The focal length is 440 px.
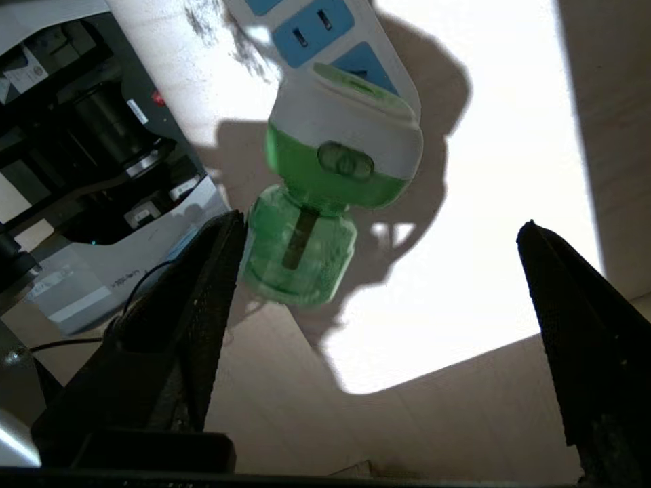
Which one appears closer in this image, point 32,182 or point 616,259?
point 616,259

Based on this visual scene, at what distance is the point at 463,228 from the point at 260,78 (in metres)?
0.143

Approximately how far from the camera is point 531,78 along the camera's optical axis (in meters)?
0.226

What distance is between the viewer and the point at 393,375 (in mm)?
302

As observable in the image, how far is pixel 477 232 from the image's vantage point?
262 mm

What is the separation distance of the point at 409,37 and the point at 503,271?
0.152m

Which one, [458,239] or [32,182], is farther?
[32,182]

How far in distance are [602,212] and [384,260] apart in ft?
0.451

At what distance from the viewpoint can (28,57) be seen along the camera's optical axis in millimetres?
717

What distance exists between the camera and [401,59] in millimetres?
221

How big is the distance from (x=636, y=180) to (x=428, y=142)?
131mm

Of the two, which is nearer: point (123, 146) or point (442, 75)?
point (442, 75)

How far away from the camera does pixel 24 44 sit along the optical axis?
70.2 cm

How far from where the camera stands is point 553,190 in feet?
0.829

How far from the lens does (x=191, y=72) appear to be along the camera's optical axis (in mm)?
223

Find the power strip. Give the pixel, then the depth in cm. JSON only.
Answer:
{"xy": [315, 27], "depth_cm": 19.7}

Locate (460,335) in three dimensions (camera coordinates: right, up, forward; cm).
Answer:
(9.2, -6.2, 29.2)

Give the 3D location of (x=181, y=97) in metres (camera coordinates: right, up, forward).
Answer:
(-0.074, 0.075, 0.227)
